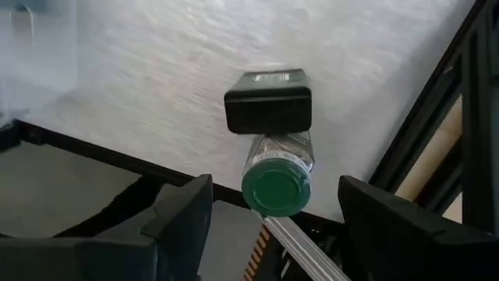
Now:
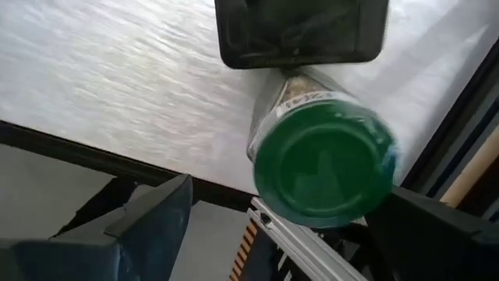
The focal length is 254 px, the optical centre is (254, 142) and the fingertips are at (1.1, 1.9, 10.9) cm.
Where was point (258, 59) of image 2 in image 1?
[246, 130]
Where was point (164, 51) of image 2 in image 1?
[196, 103]
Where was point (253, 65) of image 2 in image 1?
[244, 132]
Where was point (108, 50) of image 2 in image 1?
[160, 102]
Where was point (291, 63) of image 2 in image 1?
[263, 132]
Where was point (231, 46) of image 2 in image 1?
[234, 124]
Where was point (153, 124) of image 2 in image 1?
[187, 148]
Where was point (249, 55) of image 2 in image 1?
[241, 128]
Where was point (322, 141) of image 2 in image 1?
[274, 176]
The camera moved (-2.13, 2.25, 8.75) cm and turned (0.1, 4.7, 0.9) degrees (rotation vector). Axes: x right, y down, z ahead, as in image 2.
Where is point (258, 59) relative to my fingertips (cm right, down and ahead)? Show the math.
Same point in image 1: (246, 130)
Lens distortion: small
Without the rotation = (246, 130) rotated by (-0.1, -4.7, -0.9) degrees = (225, 131)
Parallax in y = 131 − 59 = 72 px
Pixels from centre = 131 − 142 = -11 px
Depth = (focal length × move down − pixels from centre × move ahead) / parallax = (254 × 2.25 − (-11) × 8.75) / 72 = (571.5 − (-96.25)) / 72 = 667.75 / 72 = 9.3 cm
Right of the camera = (x − centre x) × depth / focal length = (258 − 254) × 9.3 / 254 = 0.1 cm
Down from the camera = (y − centre y) × depth / focal length = (59 − 142) × 9.3 / 254 = -3.0 cm
Offset = (right, down, depth) − fingertips = (0.1, -3.0, 9.3) − (1.1, 1.9, 10.9) = (-1.0, -4.9, -1.6) cm
Is that point where the fingertips would close? no
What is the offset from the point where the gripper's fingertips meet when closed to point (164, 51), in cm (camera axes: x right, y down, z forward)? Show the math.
Same point in image 1: (196, 103)
Lens distortion: small
Without the rotation = (196, 103) rotated by (-0.1, -4.7, -0.9) degrees = (173, 104)
Parallax in y = 104 − 51 = 53 px
Pixels from centre = 104 − 142 = -38 px
Depth = (focal length × move down − pixels from centre × move ahead) / parallax = (254 × 2.25 − (-38) × 8.75) / 53 = (571.5 − (-332.5)) / 53 = 904 / 53 = 17.1 cm
Right of the camera = (x − centre x) × depth / focal length = (164 − 254) × 17.1 / 254 = -6.1 cm
Down from the camera = (y − centre y) × depth / focal length = (51 − 142) × 17.1 / 254 = -6.1 cm
Offset = (right, down, depth) − fingertips = (-6.1, -6.1, 17.1) − (1.1, 1.9, 10.9) = (-7.2, -8.0, 6.2) cm
Is that point where the fingertips would close? no
